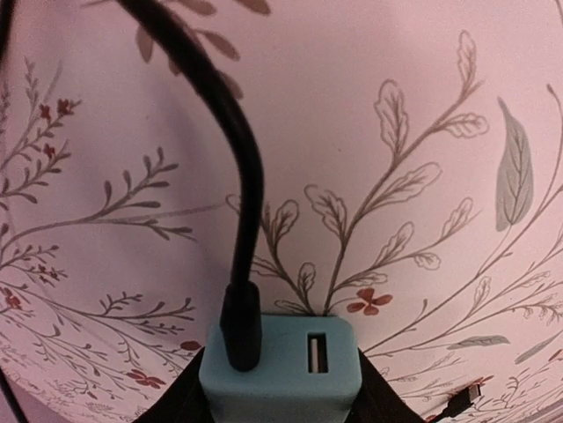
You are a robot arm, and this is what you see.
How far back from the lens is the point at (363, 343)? Around 3.5 in.
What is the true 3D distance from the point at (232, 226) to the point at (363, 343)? Around 2.3 in.
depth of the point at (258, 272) Around 2.9 in.
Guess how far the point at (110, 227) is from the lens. Around 2.8 in.
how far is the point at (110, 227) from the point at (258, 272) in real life Around 1.6 in.
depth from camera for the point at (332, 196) Around 2.5 in.
